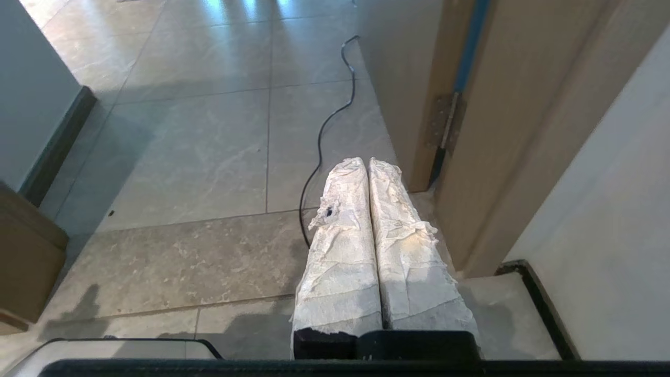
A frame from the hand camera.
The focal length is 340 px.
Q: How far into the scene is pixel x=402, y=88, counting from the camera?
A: Roughly 90 cm from the viewpoint.
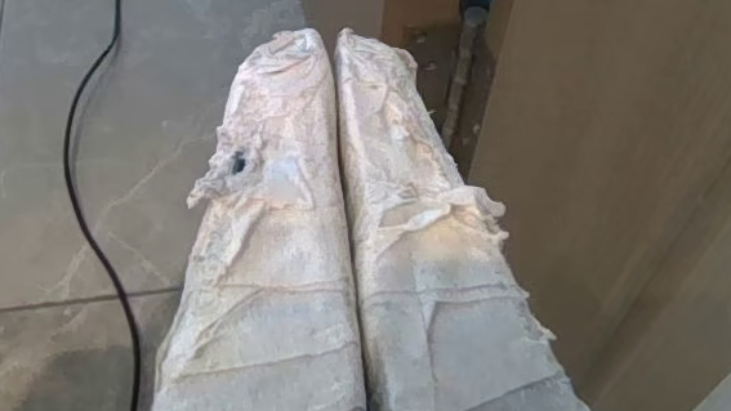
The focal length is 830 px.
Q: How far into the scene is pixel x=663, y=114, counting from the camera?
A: Roughly 37 cm from the viewpoint.
